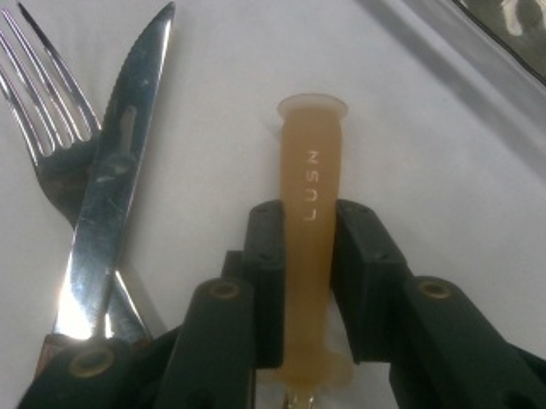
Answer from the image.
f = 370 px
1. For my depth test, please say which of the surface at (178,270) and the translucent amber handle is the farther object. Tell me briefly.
Farther: the surface at (178,270)
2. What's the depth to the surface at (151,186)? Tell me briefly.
Approximately 119 millimeters.
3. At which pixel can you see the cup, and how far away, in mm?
I can't find the cup in this picture.
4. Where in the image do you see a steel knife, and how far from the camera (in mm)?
(115,171), 112 millimeters
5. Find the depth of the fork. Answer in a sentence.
The fork sits about 128 millimeters away.
